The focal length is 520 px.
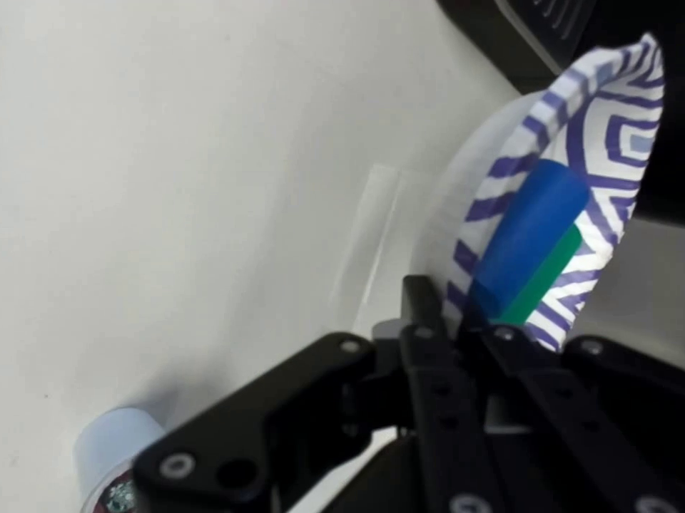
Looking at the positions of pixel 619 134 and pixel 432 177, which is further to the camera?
pixel 432 177

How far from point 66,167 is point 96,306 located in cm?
5.8

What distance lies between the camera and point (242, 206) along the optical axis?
0.245 metres

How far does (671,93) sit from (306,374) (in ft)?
0.982

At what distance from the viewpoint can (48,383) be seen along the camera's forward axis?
0.212 meters

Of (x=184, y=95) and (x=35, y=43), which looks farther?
(x=184, y=95)

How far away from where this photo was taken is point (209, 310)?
249 mm

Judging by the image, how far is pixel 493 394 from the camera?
0.390 ft

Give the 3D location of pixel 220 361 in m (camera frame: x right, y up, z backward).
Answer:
(-0.061, -0.053, -0.260)

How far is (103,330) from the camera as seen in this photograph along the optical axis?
22.0 cm

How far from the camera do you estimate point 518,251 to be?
0.184 metres

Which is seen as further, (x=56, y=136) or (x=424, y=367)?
(x=56, y=136)

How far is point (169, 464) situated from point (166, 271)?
0.157m

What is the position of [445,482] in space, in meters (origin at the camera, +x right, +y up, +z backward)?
(0.014, -0.032, -0.073)

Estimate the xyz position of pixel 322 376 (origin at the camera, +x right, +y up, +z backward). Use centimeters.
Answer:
(-0.4, -2.5, -10.8)

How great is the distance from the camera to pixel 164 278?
231 millimetres

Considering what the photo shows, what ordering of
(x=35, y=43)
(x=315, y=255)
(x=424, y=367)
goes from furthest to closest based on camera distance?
(x=315, y=255), (x=35, y=43), (x=424, y=367)

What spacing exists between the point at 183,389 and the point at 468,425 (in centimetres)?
19.3

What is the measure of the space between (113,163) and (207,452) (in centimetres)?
15.3

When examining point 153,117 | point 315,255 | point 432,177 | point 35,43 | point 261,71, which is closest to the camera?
point 35,43

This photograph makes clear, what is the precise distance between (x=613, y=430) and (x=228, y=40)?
202mm

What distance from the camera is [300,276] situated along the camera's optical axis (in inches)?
10.88

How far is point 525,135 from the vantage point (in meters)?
0.136
